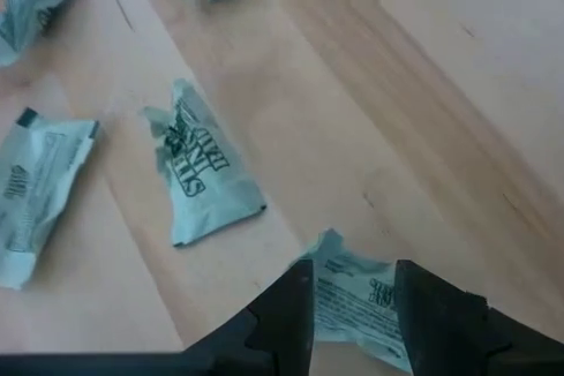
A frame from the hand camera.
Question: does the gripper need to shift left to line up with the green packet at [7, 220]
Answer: yes

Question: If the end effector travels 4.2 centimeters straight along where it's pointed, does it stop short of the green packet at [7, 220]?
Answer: no

